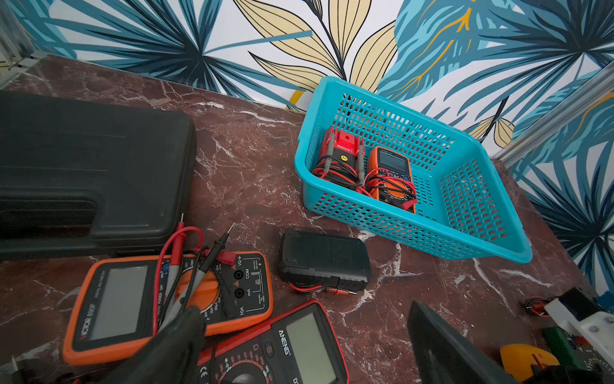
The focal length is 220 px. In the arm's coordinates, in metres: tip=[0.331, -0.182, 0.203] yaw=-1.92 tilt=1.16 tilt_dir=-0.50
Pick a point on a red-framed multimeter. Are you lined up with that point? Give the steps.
Red-framed multimeter: at (291, 346)
Spot straight below the gripper: (255, 345)
Error right in the image ~ 0.036 m
Error up in the image ~ -0.001 m
Image right, in the arm's axes = (cos(yaw), sin(yaw)) = (cos(-1.92), sin(-1.92)) = (-0.342, -0.940)
Image up, in the arm's axes = (-sin(yaw), cos(yaw)) = (0.940, -0.342)
Move = error right * image right + error up * image up = 0.036 * (-0.342, -0.940) + (-0.001) * (0.940, -0.342) = (-0.013, -0.033) m
Goal = tip + move = (0.331, -0.182) + (-0.013, -0.033) = (0.318, -0.215) m
Length of the move = sqrt((-0.013)**2 + (-0.033)**2) = 0.035 m
Lined up (within 0.02 m)? 0.035 >= 0.02, so no
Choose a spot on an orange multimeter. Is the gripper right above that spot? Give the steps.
Orange multimeter: at (133, 300)
Spot straight below the gripper: (255, 345)
Error right in the image ~ -0.118 m
Error up in the image ~ 0.029 m
Image right, in the arm's axes = (cos(yaw), sin(yaw)) = (cos(-1.92), sin(-1.92)) = (-0.342, -0.940)
Image up, in the arm's axes = (-sin(yaw), cos(yaw)) = (0.940, -0.342)
Move = error right * image right + error up * image up = -0.118 * (-0.342, -0.940) + 0.029 * (0.940, -0.342) = (0.068, 0.101) m
Goal = tip + move = (0.331, -0.182) + (0.068, 0.101) = (0.399, -0.081) m
Length of the move = sqrt(0.068**2 + 0.101**2) = 0.122 m
Lined up (within 0.02 m)? 0.122 >= 0.02, so no
